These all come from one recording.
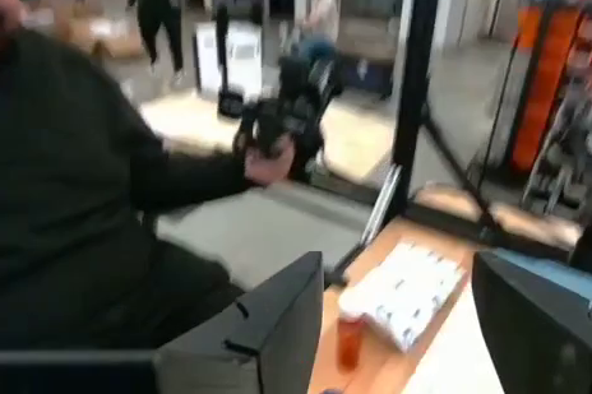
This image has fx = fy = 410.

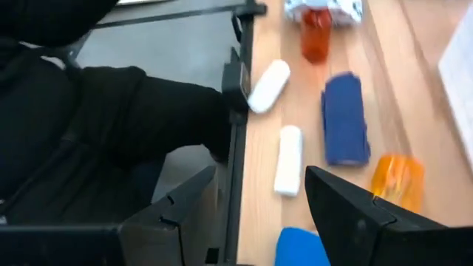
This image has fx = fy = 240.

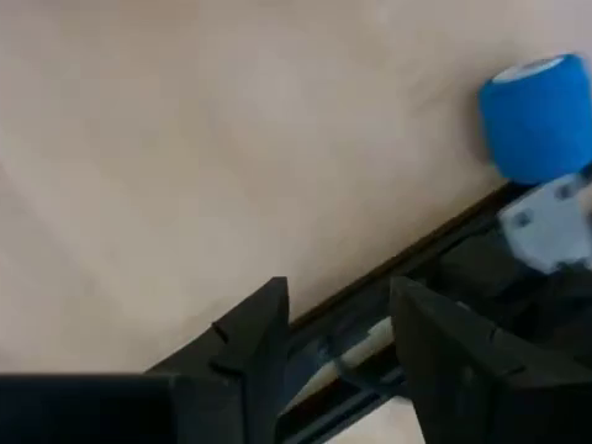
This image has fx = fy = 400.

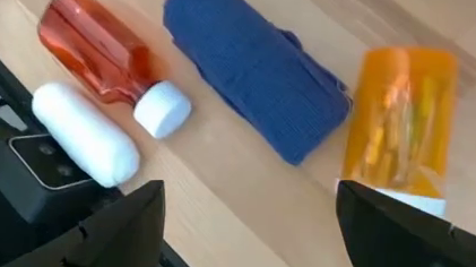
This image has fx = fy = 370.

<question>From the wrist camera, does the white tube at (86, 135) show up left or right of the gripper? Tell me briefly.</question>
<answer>Confirmed: left.</answer>
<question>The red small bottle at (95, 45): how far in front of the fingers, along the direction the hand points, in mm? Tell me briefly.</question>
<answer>133 mm forward.</answer>
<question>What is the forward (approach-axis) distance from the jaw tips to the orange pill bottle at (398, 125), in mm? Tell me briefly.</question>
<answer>Looks like 60 mm.</answer>
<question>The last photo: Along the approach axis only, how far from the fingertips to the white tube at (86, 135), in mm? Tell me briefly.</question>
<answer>About 111 mm, forward only.</answer>
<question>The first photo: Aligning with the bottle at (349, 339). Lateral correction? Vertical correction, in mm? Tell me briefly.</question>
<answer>Shift 20 mm to the left and 286 mm down.</answer>
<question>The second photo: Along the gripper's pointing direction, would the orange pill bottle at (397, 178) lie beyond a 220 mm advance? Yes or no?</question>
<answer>no</answer>
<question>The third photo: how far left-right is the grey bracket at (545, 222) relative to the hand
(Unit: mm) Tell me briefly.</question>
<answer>Around 123 mm to the right.</answer>
